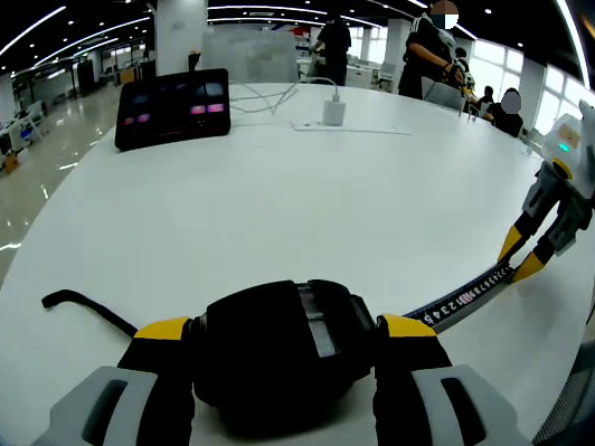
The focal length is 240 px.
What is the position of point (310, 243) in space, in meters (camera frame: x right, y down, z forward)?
(0.012, 0.019, 0.225)

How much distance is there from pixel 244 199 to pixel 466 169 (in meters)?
0.471

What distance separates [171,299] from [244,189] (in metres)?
0.160

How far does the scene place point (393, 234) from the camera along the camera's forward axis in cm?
24.2

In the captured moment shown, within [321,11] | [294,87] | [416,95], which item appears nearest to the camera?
[294,87]

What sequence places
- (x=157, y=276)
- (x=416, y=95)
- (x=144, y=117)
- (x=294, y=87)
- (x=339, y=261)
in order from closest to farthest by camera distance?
(x=157, y=276), (x=339, y=261), (x=144, y=117), (x=294, y=87), (x=416, y=95)

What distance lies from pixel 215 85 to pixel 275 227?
1.103ft

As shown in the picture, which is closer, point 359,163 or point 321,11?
point 359,163

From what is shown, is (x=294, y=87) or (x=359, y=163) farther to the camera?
(x=294, y=87)

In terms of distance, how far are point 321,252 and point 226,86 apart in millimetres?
373

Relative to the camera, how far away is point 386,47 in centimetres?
469.3

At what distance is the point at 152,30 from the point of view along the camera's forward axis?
264.9cm

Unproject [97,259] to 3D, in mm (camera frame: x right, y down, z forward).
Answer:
(-198, 40, 171)

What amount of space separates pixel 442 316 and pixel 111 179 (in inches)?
17.36

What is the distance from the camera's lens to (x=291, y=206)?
26.4 centimetres

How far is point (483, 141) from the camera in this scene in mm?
677

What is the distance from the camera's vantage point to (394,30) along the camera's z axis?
428.3 centimetres

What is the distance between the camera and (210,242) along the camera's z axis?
0.695 ft

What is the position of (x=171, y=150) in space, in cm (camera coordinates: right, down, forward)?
(-21.5, -12.2, 34.9)

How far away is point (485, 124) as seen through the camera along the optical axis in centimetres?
111.3

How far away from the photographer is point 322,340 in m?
0.071

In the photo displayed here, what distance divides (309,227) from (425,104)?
4.033 feet

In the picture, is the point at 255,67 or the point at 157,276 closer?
the point at 157,276
